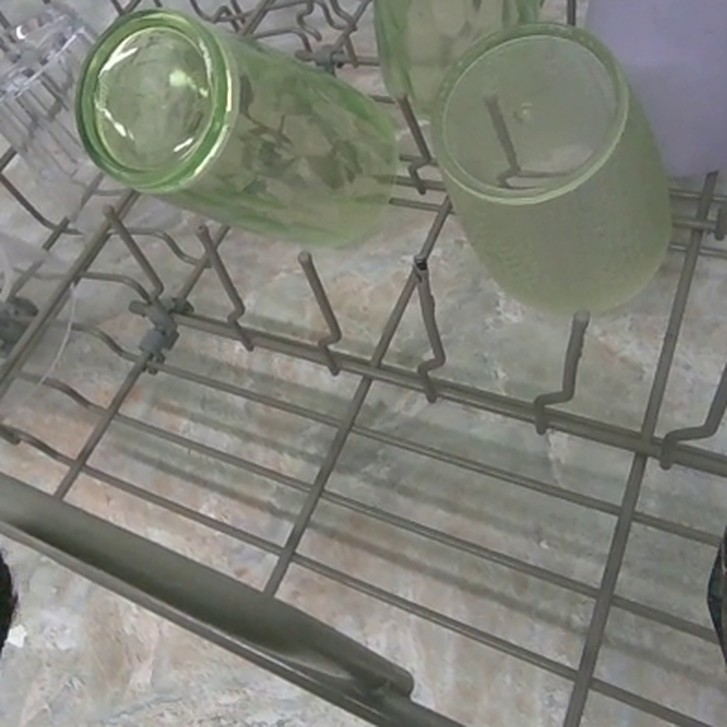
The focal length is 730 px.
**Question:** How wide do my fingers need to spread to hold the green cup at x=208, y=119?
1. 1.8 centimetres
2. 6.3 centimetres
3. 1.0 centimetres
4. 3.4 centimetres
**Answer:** 2.

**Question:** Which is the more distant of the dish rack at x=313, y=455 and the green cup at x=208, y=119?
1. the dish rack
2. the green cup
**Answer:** 1.

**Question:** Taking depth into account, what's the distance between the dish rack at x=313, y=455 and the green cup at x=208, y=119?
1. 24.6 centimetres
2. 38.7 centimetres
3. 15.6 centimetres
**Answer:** 3.

